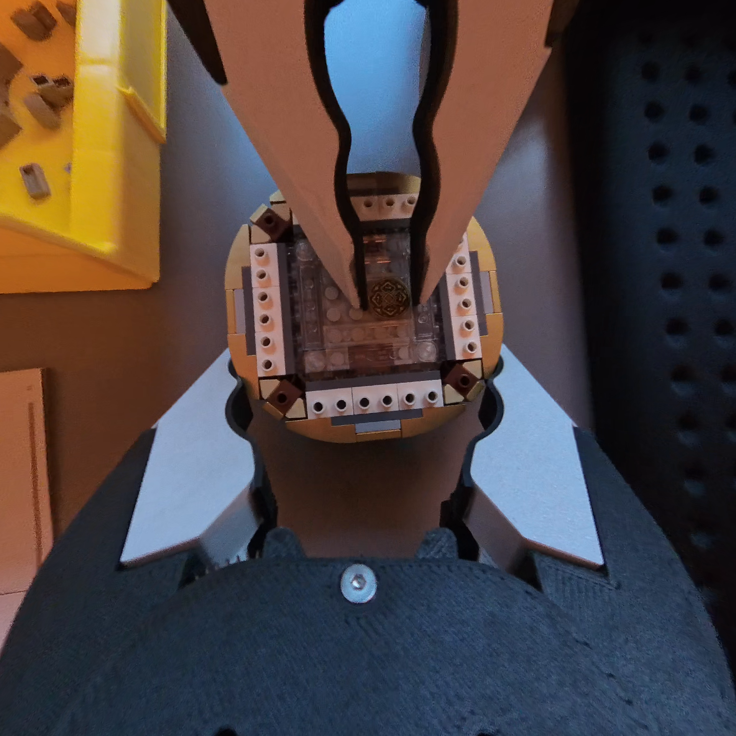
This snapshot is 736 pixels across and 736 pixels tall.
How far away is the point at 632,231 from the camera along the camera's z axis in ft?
0.477

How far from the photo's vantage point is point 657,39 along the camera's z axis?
154 millimetres

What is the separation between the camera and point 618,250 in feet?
0.484

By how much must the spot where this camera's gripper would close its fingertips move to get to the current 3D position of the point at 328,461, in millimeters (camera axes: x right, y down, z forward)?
(-18, 59, -4)

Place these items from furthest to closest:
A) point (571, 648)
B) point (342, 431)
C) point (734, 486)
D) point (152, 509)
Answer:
point (734, 486) > point (342, 431) > point (152, 509) > point (571, 648)

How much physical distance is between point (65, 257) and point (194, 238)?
60 millimetres

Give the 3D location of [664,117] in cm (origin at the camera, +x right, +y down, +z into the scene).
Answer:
(14.4, -12.2, 15.0)

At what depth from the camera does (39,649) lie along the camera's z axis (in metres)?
0.047

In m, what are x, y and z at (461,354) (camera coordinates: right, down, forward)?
(0.033, -0.005, 0.109)

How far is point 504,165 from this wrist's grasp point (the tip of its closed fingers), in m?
0.122

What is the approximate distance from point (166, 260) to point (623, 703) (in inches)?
7.86

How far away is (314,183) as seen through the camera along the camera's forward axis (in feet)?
0.244

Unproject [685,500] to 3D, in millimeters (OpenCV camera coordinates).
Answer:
(138, 58, 134)

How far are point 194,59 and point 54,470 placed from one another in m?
0.218

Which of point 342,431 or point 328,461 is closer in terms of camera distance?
point 342,431

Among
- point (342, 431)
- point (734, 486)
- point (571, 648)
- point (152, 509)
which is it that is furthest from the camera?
point (734, 486)

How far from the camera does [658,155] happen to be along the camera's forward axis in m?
0.151

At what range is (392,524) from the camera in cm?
14.7

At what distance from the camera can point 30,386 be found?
143 mm

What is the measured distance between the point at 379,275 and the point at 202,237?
0.342 ft

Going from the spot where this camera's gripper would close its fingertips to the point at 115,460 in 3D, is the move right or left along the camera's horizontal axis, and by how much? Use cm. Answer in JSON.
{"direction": "left", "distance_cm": 11.7}

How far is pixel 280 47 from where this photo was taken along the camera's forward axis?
0.059 metres

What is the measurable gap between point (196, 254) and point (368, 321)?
10.5 centimetres

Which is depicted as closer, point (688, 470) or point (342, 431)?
point (342, 431)

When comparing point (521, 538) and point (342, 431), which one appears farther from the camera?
point (342, 431)

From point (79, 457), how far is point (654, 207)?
0.294m

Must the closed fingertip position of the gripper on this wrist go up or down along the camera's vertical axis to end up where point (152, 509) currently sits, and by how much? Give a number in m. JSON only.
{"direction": "down", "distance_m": 0.044}
